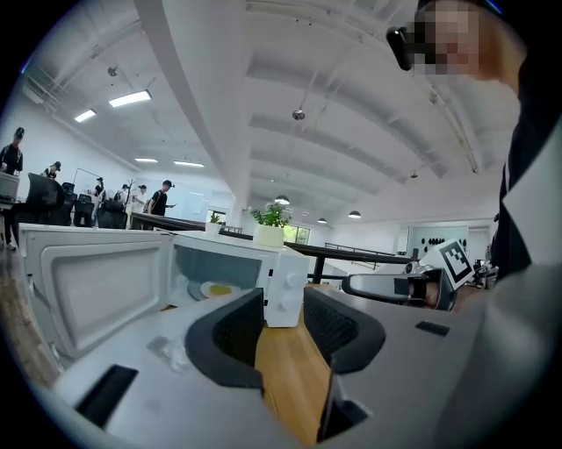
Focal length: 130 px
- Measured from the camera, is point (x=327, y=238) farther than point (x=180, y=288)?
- Yes.
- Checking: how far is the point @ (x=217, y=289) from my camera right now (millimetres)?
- Approximately 423 millimeters.
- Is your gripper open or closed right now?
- My gripper is open, with a gap between its two black fingers.
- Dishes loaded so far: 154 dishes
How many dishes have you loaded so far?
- I have loaded 154 dishes so far.
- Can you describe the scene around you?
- I'm in a large, bright room with white walls and a high white ceiling with lights. In front of me is a white microwave with its door open and potted plants near it. Several people are standing in the background on the left, and someone in dark clothing is close by on the right.
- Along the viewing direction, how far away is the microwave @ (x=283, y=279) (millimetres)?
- Approximately 361 millimeters.
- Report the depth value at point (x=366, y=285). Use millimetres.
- Approximately 134 millimeters.
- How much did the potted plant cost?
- I can't tell the plant's price from this photo.
